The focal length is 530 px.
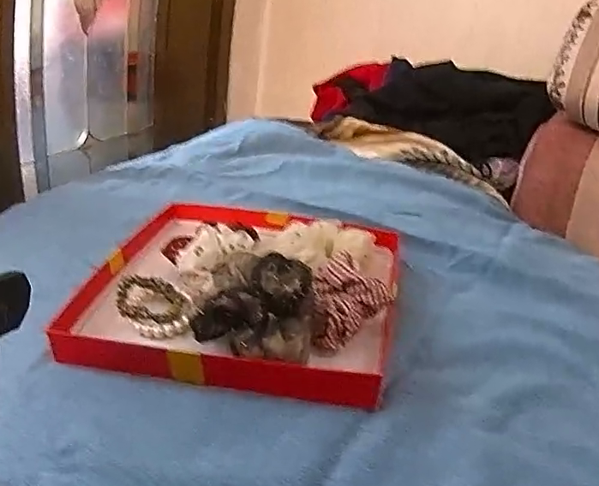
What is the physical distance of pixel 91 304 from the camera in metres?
0.445

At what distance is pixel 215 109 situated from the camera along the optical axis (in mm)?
1398

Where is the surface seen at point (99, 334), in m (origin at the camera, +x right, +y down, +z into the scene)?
(-0.168, 0.064, 0.414)

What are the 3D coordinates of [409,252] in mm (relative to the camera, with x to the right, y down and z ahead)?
(122, 10, 583)

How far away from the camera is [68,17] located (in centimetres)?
98.9

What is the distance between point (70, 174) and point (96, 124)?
0.411 feet

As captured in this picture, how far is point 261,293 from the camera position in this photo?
37.6 centimetres

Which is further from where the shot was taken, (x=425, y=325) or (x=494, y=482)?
(x=425, y=325)

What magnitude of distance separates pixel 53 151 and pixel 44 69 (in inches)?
7.28

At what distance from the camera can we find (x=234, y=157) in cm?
86.0

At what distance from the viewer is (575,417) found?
0.347 m

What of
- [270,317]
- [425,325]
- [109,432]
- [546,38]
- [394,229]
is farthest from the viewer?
[546,38]

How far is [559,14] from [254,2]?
77.9 centimetres

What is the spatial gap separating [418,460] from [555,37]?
926 millimetres

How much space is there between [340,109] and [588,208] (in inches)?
20.44

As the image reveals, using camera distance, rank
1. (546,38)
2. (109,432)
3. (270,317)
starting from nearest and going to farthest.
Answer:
(109,432)
(270,317)
(546,38)

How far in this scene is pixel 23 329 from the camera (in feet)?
1.388

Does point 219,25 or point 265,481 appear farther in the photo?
point 219,25

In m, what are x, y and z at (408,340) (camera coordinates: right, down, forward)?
(0.091, 0.082, 0.428)

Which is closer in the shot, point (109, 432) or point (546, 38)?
point (109, 432)

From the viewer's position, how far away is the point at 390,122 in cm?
94.4

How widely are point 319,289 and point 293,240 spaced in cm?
8.2

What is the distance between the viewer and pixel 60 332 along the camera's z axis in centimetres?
37.3
